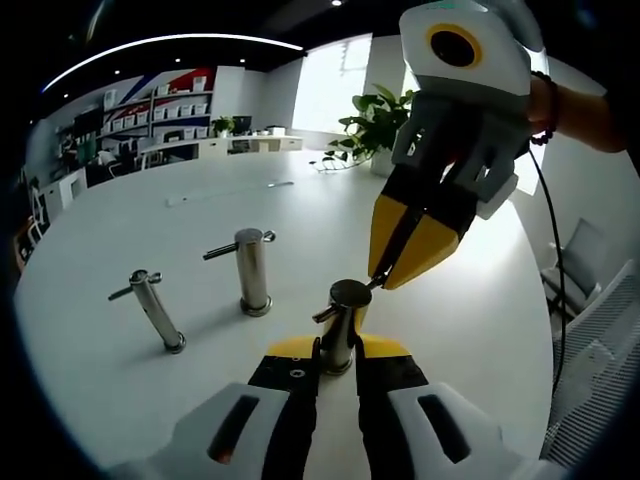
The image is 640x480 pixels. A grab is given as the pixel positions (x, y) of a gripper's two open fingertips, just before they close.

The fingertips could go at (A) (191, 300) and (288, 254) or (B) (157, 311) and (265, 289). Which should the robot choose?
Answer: A

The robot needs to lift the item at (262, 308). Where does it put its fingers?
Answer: [[197, 304], [282, 252]]

